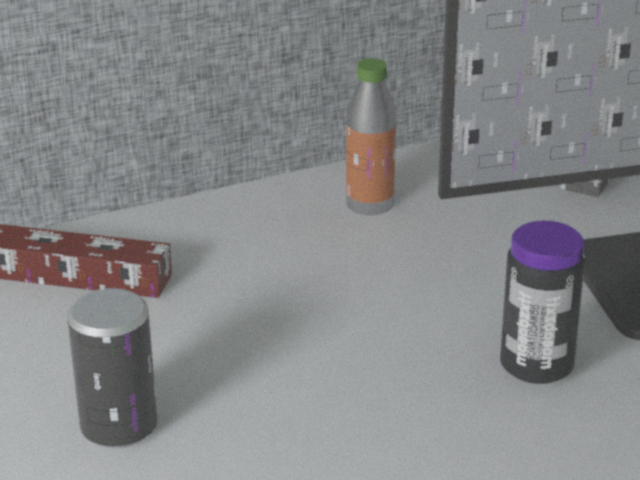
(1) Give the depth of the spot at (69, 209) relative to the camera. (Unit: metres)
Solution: 1.88 m.
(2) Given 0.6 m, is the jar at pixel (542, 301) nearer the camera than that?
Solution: No.
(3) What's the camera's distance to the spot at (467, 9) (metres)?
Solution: 1.27 m.
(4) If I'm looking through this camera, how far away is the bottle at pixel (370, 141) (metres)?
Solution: 1.55 m.
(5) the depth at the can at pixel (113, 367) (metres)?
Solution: 1.23 m.
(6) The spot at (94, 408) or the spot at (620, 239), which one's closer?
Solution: The spot at (94, 408).
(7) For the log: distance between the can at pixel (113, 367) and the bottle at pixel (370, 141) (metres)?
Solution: 0.44 m.
